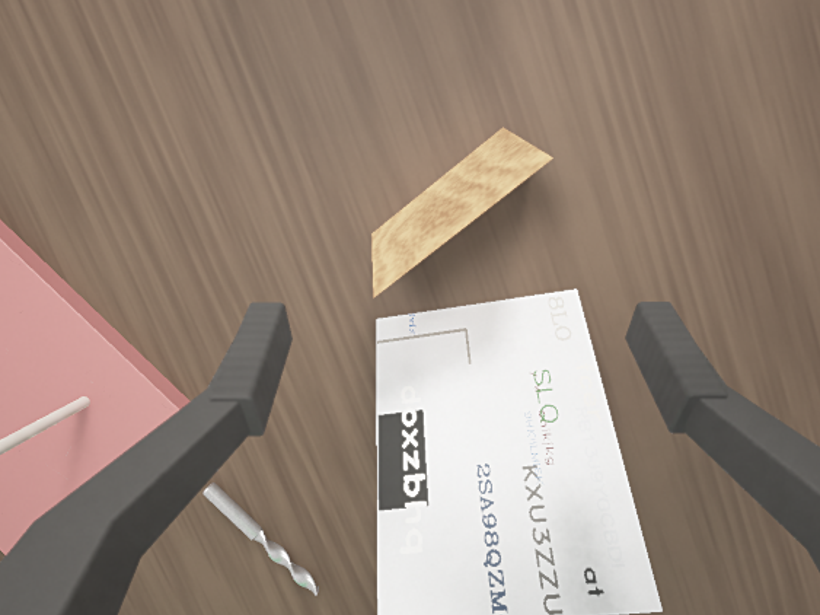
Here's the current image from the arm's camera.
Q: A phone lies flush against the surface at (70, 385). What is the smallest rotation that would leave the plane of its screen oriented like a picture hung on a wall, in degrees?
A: 90 deg
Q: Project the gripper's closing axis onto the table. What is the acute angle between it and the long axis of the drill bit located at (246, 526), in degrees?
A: 46 deg
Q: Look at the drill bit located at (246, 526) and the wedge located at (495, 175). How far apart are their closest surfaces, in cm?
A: 15.4 centimetres
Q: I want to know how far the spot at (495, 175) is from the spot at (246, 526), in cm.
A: 22.3 centimetres
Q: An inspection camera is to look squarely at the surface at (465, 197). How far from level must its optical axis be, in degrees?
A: 20 deg
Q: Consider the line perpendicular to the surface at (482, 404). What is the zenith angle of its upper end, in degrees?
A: 42 deg
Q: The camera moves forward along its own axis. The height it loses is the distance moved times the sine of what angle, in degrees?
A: 74 deg
